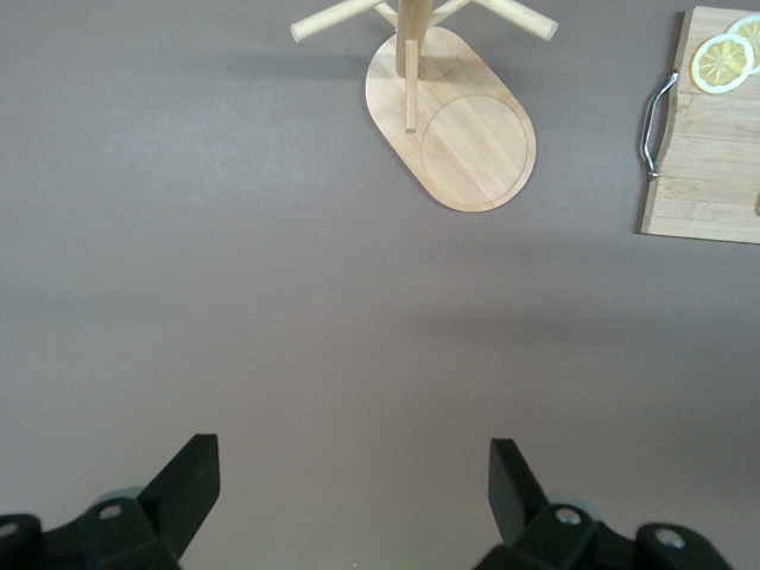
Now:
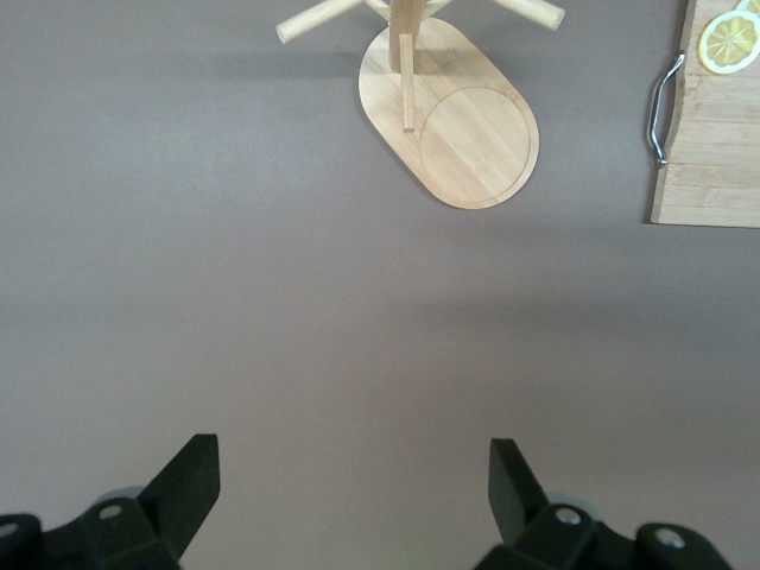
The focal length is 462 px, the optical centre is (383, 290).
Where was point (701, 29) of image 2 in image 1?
[694, 49]
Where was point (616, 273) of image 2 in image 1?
[606, 280]
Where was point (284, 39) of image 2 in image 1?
[297, 38]
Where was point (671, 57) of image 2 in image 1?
[665, 75]
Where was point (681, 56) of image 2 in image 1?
[674, 75]
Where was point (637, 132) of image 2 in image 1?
[630, 145]
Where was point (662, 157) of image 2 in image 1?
[653, 170]
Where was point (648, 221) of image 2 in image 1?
[639, 231]
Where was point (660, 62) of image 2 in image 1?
[655, 79]
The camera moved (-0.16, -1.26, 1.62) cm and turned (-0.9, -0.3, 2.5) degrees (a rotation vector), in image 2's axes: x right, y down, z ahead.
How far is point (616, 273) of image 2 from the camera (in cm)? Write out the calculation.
In image 1: (606, 280)
Lens distortion: small
With the camera's turn undone = (606, 280) rotated by (0.9, 0.3, -2.5) degrees = (608, 263)
Parallax in y = 263 - 273 = -10 px
Pixels from centre = 263 - 290 = -27 px
Depth = (focal length * move down - pixels from centre * move ahead) / parallax = (462 * (-1.26) - (-27) * 1.62) / (-10) = (-582.12 - (-43.74)) / (-10) = -538.38 / (-10) = 53.8 cm
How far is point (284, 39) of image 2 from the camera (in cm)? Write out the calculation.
In image 1: (297, 38)
Lens distortion: small
With the camera's turn undone = (297, 38) rotated by (0.9, 0.3, -2.5) degrees = (288, 33)
Parallax in y = 33 - 39 = -6 px, too small to triangulate
Depth by eye ~ 25.3 cm
